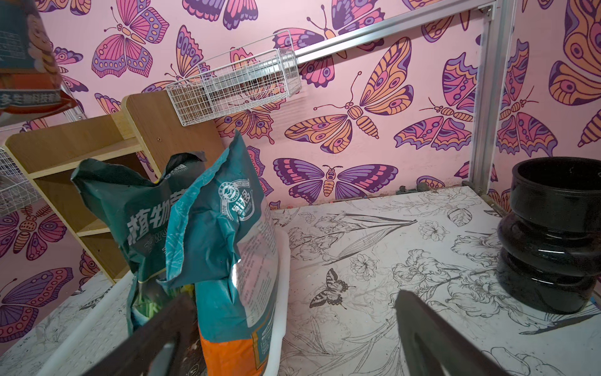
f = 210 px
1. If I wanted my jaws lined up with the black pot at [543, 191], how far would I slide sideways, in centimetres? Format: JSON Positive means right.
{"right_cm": 28.6}
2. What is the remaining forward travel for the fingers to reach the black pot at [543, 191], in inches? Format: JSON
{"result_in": 6.1}
